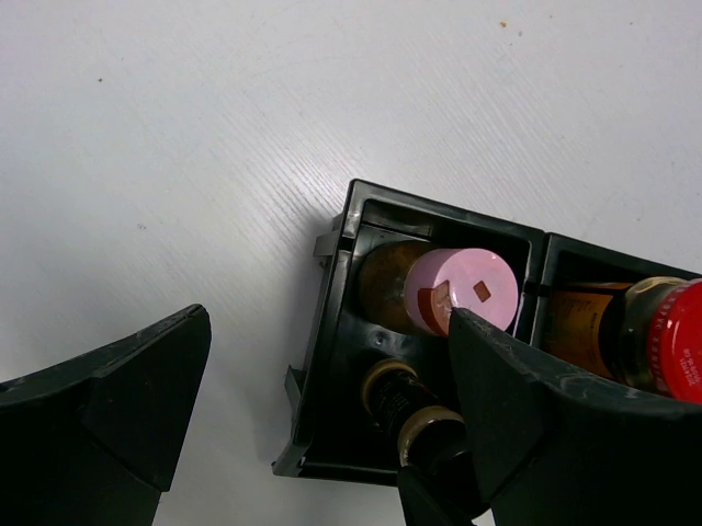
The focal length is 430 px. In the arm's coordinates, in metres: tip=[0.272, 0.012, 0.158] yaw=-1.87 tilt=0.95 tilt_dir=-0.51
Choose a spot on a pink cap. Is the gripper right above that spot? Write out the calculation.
Pink cap: pixel (461, 290)
Going straight down, the gripper lands at: (276, 298)
Offset right in the image ≈ 0.074 m
Offset up in the image ≈ 0.007 m
Image right, in the arm's axes = (cos(yaw), sin(yaw)) = (cos(-1.87), sin(-1.87)) = (-0.295, -0.956)
Image up, in the arm's axes = (-sin(yaw), cos(yaw)) = (0.956, -0.295)
Move = offset right × image right + offset up × image up = 0.074 × (-0.295, -0.956) + 0.007 × (0.956, -0.295) = (-0.015, -0.073) m
Goal = tip + move = (0.272, 0.012) + (-0.015, -0.073) = (0.257, -0.061) m
Length of the move = √((-0.015)² + (-0.073)²) = 0.075 m
Lined up (within 0.02 m)? 0.075 ≥ 0.02, so no
